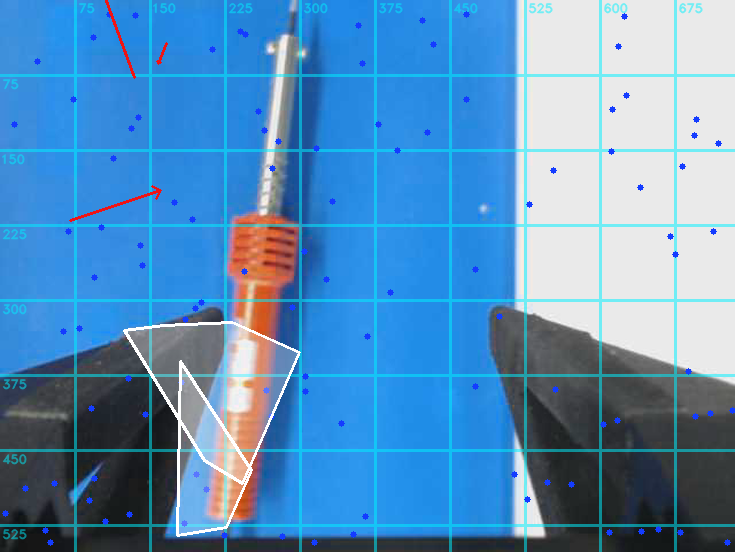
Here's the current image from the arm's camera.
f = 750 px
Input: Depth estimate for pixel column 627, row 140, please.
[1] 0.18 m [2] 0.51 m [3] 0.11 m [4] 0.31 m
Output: [4]
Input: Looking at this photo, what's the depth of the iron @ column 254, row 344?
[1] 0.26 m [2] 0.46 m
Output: [1]
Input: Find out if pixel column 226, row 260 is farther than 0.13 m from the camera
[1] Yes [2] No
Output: [1]
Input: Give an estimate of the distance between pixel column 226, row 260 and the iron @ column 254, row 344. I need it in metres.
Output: 0.04 m.
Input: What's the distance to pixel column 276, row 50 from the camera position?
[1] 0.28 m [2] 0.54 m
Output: [1]
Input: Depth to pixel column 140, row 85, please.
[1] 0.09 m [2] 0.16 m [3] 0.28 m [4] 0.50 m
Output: [3]
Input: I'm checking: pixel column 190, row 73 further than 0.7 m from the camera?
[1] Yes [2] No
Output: [2]
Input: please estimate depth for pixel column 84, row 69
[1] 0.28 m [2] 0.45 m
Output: [1]
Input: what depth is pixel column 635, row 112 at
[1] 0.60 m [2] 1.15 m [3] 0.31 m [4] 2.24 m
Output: [3]
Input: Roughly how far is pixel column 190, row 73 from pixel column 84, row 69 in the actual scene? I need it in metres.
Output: 0.04 m.
